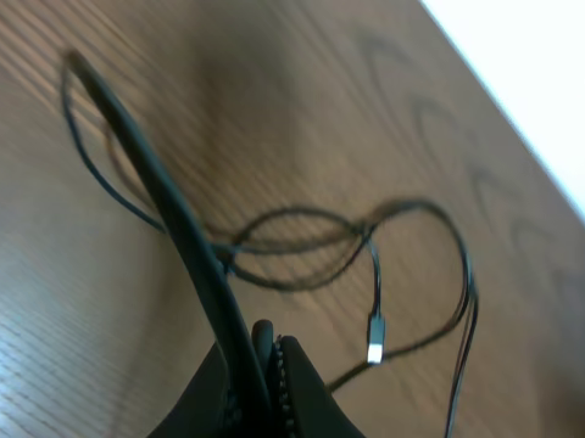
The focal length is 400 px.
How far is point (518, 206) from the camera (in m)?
0.482
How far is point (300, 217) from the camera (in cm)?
34.9
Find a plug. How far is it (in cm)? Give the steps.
Location: (374, 320)
Edges: (375, 364), (377, 313)
Size in pixels = √((377 − 375)² + (364 − 313)²) = 51 px
True size ≈ 4.9 cm
Distance = focal length × true size / size in pixels = 400 × 4.9 / 51 = 38.4 cm
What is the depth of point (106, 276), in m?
0.279
